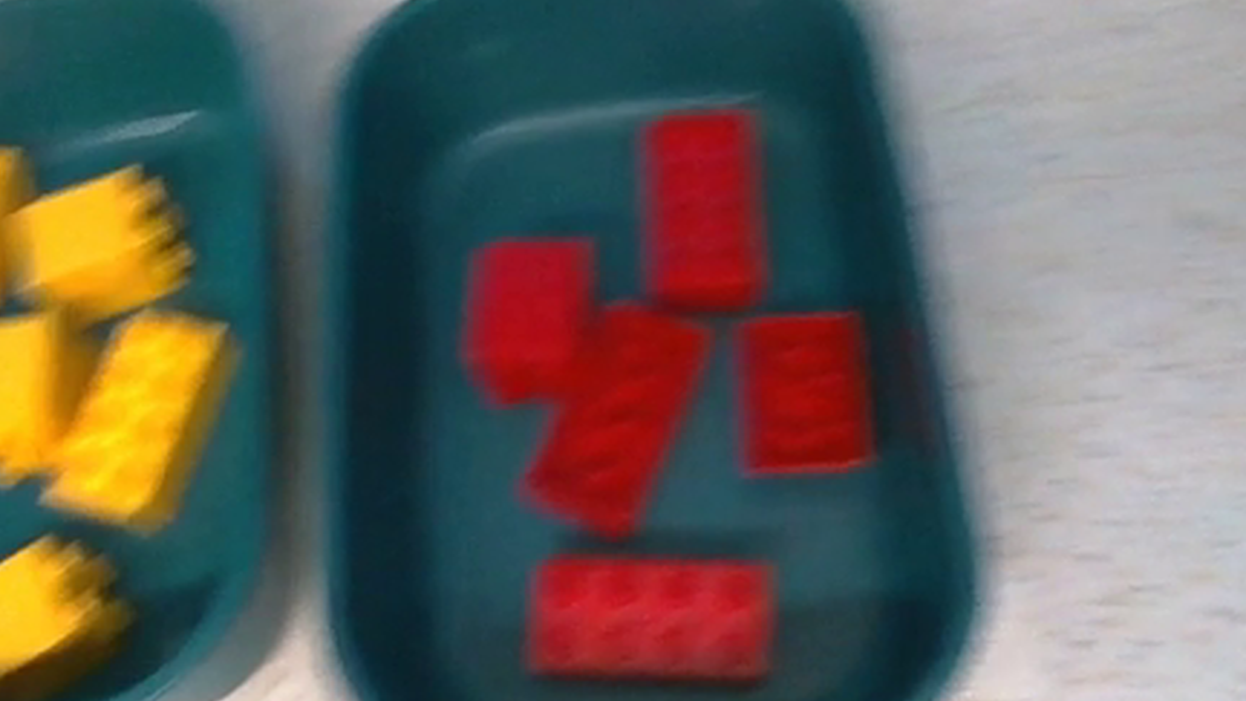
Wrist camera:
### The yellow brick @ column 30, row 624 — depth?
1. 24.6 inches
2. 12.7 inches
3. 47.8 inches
2.

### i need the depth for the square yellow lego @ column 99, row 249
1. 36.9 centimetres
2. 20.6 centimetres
1.

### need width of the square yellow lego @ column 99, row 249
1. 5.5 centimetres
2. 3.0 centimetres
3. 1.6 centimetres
1.

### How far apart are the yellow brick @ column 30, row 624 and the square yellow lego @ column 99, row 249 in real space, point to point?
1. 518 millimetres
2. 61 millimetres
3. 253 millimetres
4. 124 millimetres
4.

